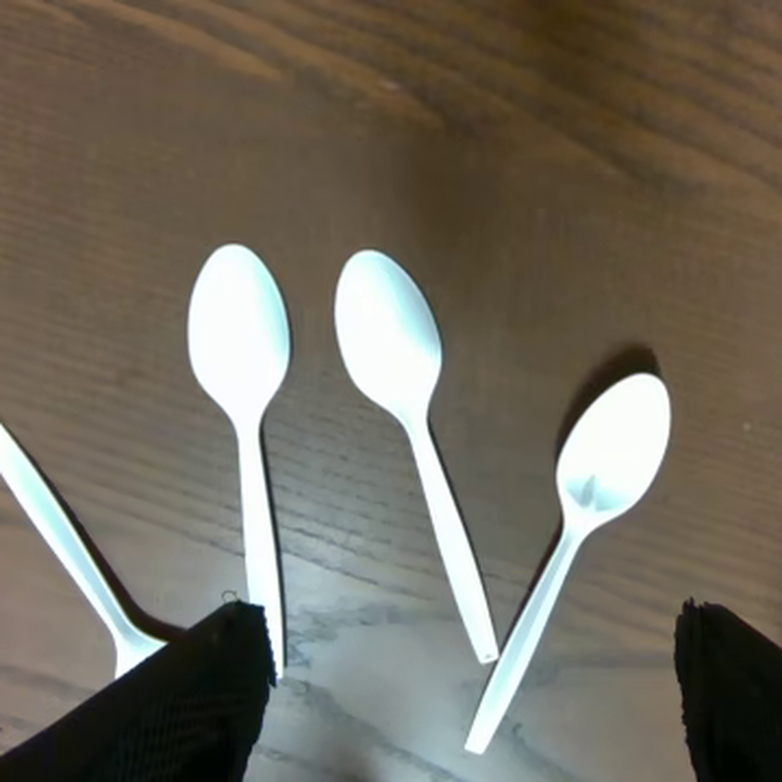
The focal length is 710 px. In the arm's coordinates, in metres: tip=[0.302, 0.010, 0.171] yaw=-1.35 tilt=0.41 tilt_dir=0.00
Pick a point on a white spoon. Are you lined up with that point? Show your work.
White spoon: at (240, 333)
Where the gripper would land: (419, 453)
Gap right in the picture ≈ -0.068 m
Gap up in the picture ≈ 0.046 m
Picture right, in the arm's axes = (cos(yaw), sin(yaw)) = (cos(-1.35), sin(-1.35)) = (0.219, -0.976)
Picture up, in the arm's axes = (-sin(yaw), cos(yaw)) = (0.976, 0.219)
Move = gap right × picture right + gap up × picture up = -0.068 × (0.219, -0.976) + 0.046 × (0.976, 0.219) = (0.030, 0.076) m
Target = tip + move = (0.302, 0.010) + (0.030, 0.076) = (0.332, 0.086) m
Distance to move = √(0.030² + 0.076²) = 0.082 m
Lined up (within 0.02 m)? 0.082 ≥ 0.02, so no
